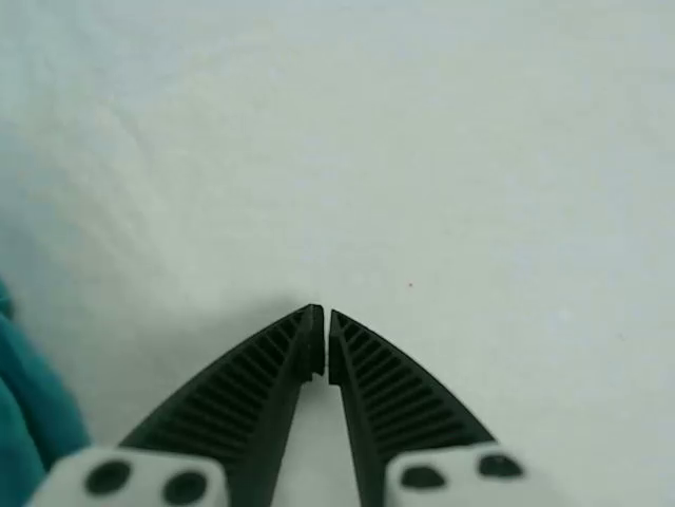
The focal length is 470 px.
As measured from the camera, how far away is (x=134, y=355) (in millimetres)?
134

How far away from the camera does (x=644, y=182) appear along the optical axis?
0.451ft

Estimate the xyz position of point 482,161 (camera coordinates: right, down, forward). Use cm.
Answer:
(3.8, -2.6, 13.4)

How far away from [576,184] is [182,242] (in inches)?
4.42

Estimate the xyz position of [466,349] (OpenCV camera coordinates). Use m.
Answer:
(0.034, 0.027, 0.136)

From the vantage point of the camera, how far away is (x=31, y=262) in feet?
0.434

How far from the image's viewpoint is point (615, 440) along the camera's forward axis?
13.8 centimetres

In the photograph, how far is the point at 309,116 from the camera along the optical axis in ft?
0.430

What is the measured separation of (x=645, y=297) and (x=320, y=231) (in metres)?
0.096

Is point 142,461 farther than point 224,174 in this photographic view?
No

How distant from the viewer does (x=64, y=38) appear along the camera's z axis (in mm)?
127

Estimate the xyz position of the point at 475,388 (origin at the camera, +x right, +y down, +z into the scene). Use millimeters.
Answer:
(36, 38, 137)

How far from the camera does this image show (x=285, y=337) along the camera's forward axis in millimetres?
113

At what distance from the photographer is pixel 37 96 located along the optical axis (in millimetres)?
126

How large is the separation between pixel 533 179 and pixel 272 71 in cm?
7.8

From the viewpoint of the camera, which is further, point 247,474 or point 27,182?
point 27,182

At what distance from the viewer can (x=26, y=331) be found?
0.133 meters

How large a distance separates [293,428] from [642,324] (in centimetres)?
10.4

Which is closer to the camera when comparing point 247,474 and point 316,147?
point 247,474

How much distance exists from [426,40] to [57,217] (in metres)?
0.114
